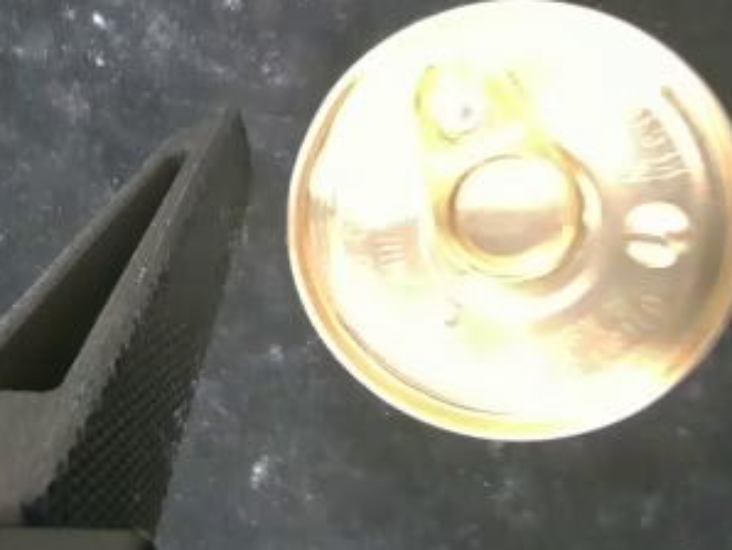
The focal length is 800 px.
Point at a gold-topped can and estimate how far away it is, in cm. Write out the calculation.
Location: (519, 192)
Edge pixels: (520, 1), (520, 438)
Apparent size = 438 − 1 = 437 px
Real size ≈ 6.5 cm
Depth = focal length × real size ÷ apparent size = 800 × 6.5 ÷ 437 = 11.9 cm
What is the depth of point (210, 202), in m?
0.111
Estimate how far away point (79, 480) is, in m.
0.075
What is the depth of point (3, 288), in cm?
15.9
